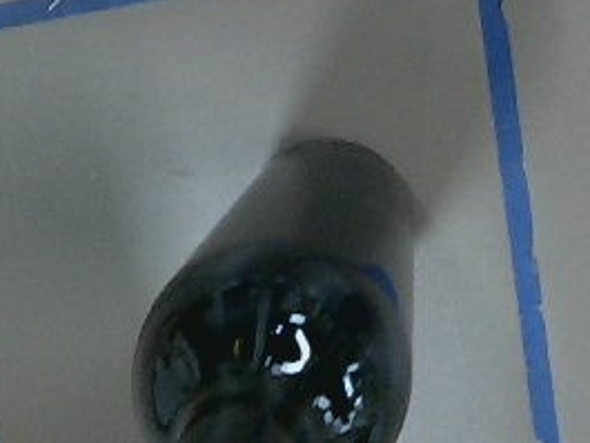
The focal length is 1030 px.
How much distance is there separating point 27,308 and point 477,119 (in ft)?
0.67

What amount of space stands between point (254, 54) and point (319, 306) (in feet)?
0.56

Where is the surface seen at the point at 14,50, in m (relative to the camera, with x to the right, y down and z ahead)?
(-0.111, -0.068, 0.409)

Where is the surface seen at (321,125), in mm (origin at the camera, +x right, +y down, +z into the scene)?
(10, -37, 400)

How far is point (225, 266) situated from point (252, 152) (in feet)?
0.50

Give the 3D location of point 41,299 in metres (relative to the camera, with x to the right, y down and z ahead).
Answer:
(-0.106, 0.033, 0.438)

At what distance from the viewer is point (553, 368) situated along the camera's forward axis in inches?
16.30

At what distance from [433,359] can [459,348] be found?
0.01 meters

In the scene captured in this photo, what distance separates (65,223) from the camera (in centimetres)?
42.7

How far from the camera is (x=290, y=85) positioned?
39.7cm

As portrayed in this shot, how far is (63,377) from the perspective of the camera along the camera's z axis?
447 mm

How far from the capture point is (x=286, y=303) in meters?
0.25

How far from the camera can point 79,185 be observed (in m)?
0.42

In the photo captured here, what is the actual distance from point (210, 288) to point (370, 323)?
0.133 ft

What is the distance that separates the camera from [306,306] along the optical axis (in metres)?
0.25

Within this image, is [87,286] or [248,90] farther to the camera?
[87,286]

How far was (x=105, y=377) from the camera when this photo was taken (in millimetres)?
444

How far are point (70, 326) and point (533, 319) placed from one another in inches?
7.57

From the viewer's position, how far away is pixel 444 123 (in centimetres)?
39.3
